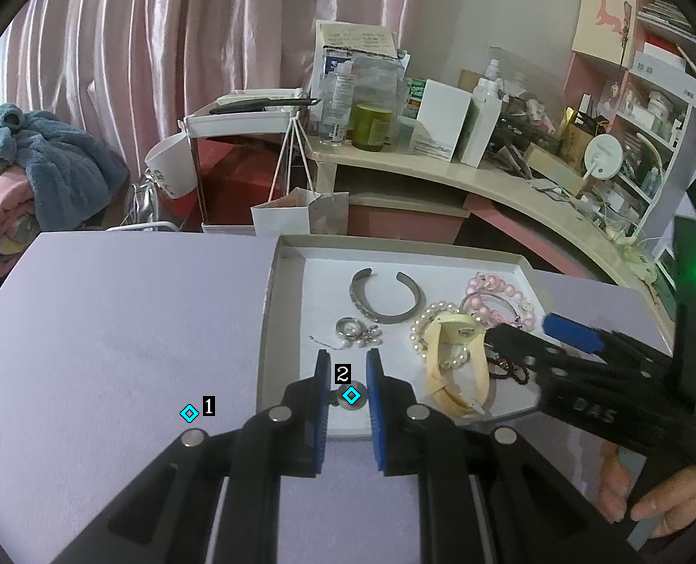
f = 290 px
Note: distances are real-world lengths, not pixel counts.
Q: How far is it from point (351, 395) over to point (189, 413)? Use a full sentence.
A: Taking depth into account, point (351, 395) and point (189, 413) are 13.5 cm apart.
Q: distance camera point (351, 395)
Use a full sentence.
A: From where the picture was taken, point (351, 395) is about 11.4 cm away.
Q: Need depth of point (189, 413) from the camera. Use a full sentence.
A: The camera sees point (189, 413) at a depth of 16.8 cm.
